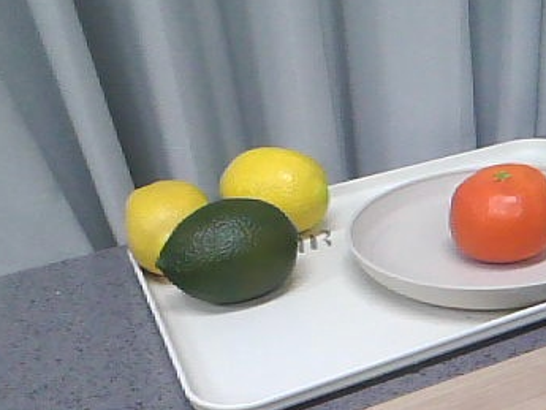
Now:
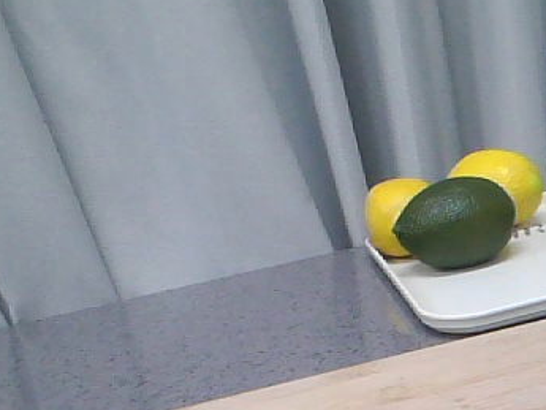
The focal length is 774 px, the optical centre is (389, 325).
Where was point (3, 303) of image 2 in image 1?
out of view
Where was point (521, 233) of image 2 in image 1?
[307, 245]
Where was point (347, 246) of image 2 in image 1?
[108, 244]
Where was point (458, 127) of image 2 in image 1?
[236, 102]
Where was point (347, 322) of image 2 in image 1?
[103, 387]
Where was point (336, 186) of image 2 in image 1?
[91, 174]
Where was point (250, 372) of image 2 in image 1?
out of view
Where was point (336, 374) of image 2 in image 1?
out of view
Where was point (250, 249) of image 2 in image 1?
out of view
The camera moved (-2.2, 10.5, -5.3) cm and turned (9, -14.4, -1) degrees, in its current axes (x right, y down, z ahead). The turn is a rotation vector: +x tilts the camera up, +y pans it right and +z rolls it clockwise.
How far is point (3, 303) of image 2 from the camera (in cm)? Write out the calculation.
Match in image 1: out of view, so can't triangulate
Estimated depth ~ 65.0 cm
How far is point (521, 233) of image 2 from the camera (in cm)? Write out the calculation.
Match in image 1: (307, 245)
Lens distortion: small
With the camera's turn undone = (307, 245) rotated by (-9, 14.4, 1) degrees = (503, 368)
Disparity in y = 368 - 233 = 135 px
Pixels from centre = 368 - 325 = 43 px
Depth = (focal length * move down - pixels from centre * move ahead) / disparity = (774 * 10.5 - 43 * (-5.3)) / 135 = (8127 - (-227.9)) / 135 = 8354.9 / 135 = 61.9 cm
